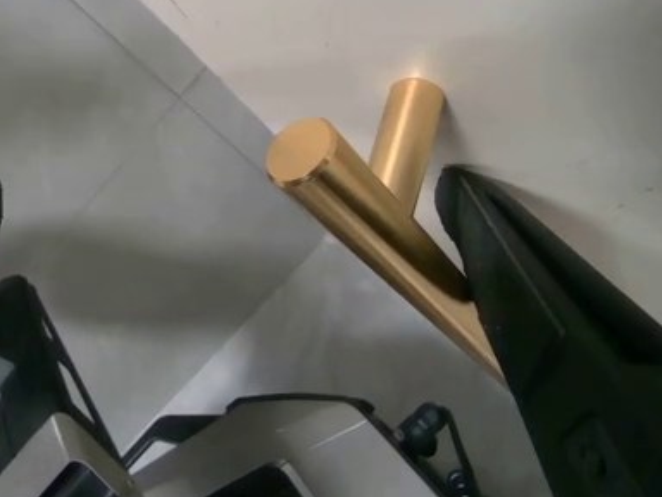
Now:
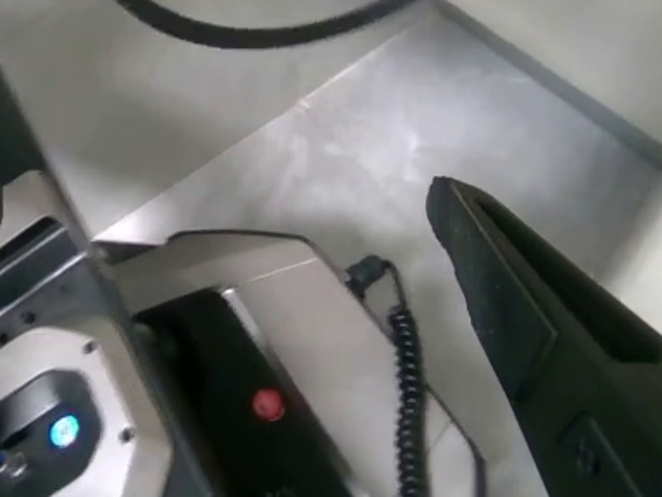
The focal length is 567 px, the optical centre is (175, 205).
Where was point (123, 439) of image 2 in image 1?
out of view
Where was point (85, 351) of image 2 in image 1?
out of view
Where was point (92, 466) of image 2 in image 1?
out of view
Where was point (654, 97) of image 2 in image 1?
out of view
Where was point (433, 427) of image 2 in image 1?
out of view
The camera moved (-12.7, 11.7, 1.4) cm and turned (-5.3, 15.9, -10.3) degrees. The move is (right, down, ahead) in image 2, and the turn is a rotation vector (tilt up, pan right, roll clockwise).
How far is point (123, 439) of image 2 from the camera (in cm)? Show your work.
Match in image 1: out of view, so can't triangulate
Depth ≈ 41.3 cm
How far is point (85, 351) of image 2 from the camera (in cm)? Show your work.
Match in image 1: out of view, so can't triangulate
Depth ≈ 44.6 cm
